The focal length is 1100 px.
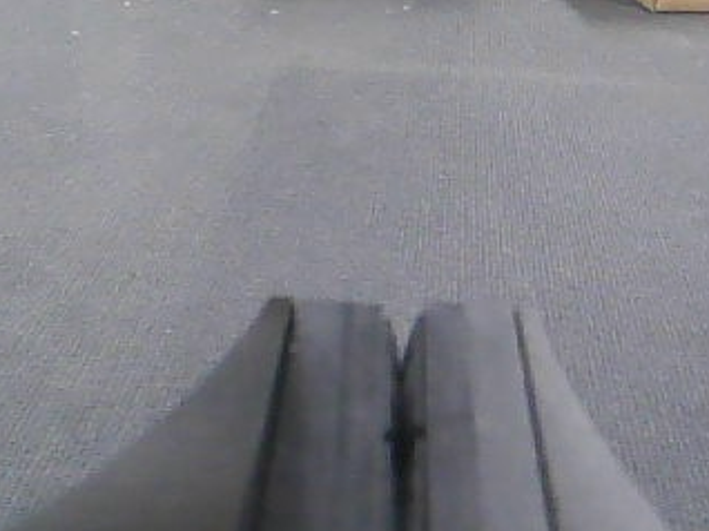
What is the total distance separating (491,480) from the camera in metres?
0.090

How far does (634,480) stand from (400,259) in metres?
0.134

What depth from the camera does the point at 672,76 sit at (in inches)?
24.08

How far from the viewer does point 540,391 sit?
0.103m

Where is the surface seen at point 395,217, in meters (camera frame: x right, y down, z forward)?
(0.017, -0.020, 0.449)

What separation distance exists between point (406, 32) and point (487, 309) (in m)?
0.314

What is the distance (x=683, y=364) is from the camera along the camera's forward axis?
36.8 cm

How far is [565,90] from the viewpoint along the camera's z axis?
0.585 metres

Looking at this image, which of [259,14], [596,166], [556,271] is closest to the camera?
[556,271]

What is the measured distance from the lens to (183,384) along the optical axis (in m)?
0.340

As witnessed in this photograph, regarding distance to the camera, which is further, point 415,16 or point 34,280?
point 415,16

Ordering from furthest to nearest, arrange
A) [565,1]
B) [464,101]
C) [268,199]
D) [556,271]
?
[565,1], [464,101], [268,199], [556,271]

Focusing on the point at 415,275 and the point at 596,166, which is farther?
the point at 596,166

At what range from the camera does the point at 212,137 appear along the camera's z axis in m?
0.509

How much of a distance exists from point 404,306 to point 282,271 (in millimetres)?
48

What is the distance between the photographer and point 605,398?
34.9 cm

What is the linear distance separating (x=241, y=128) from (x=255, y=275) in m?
0.136

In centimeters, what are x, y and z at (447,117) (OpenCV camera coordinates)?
(4.6, -7.4, 54.5)

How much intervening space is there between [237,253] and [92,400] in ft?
0.324

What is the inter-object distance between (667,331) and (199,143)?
8.94 inches

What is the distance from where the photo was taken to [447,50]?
2.086 ft

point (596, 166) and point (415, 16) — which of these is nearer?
point (596, 166)

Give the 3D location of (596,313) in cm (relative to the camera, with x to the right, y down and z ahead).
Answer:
(8.5, 1.7, 39.2)
